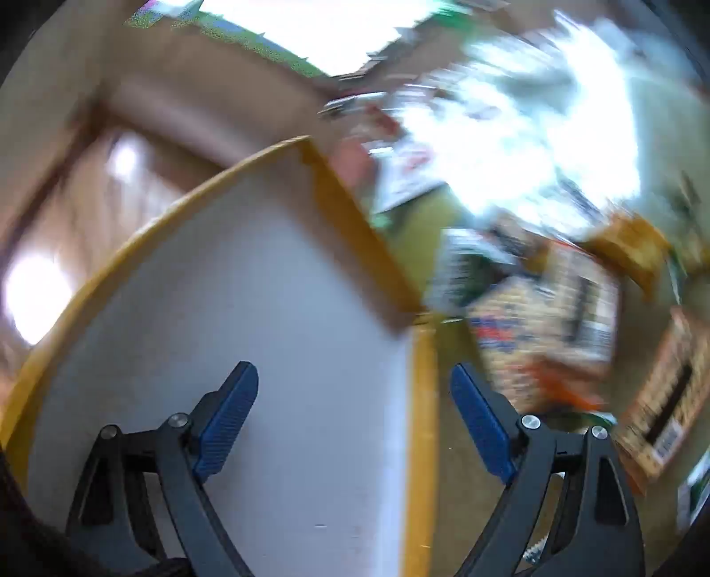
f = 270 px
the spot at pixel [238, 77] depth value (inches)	44.6
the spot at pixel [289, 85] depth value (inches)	48.1
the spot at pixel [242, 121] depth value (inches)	55.8
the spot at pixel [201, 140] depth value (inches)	50.5
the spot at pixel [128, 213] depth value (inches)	44.3
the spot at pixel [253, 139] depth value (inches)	60.8
